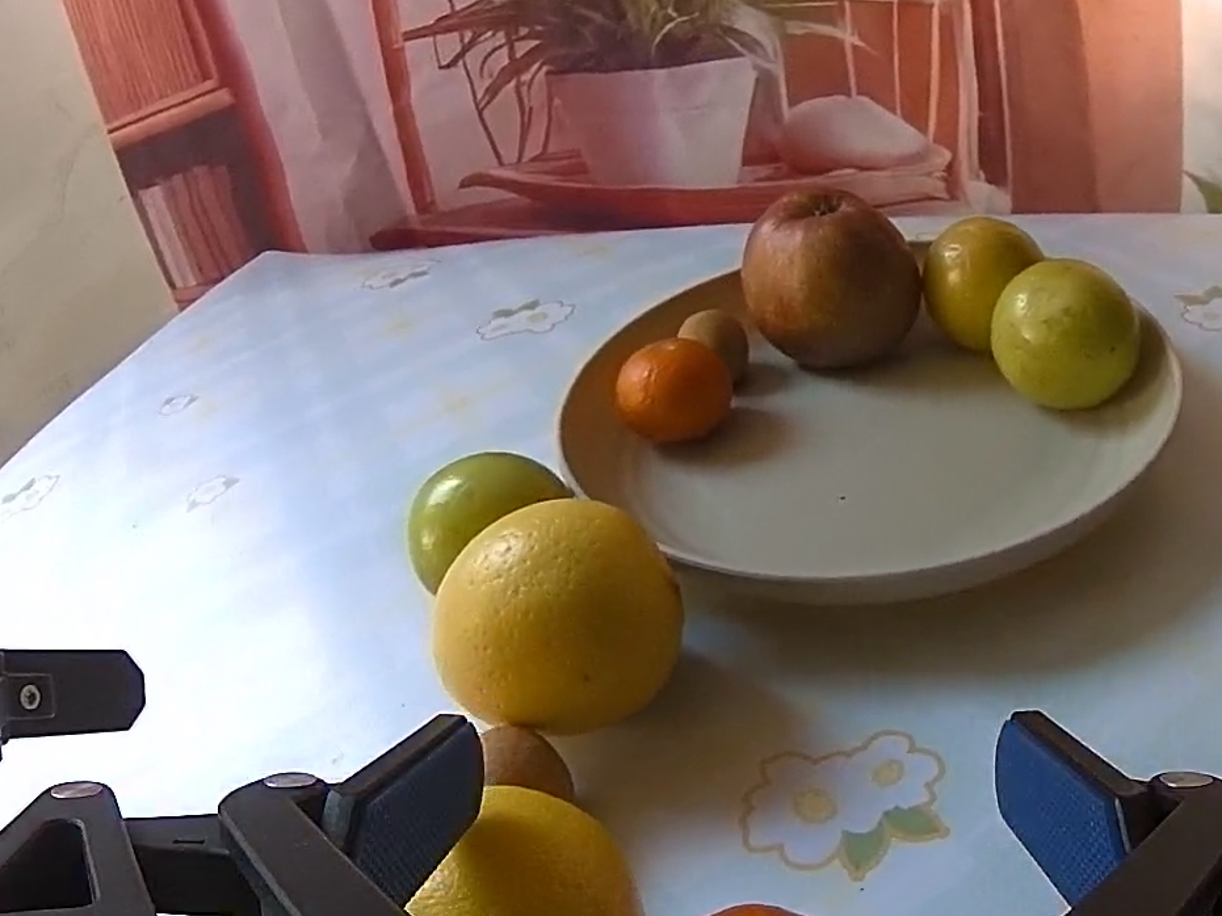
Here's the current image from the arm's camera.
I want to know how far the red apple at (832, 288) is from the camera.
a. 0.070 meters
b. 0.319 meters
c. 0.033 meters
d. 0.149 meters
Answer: b
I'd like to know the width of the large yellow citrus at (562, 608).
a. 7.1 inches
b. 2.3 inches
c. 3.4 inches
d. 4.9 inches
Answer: b
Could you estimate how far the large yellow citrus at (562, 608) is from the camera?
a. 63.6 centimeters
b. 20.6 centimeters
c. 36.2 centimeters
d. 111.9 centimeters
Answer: b
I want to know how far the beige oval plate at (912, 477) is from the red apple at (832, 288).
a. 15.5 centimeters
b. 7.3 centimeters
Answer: b
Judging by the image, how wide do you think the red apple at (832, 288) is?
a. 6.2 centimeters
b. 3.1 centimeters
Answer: a
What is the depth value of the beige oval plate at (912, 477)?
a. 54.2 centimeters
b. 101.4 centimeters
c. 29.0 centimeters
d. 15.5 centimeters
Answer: c
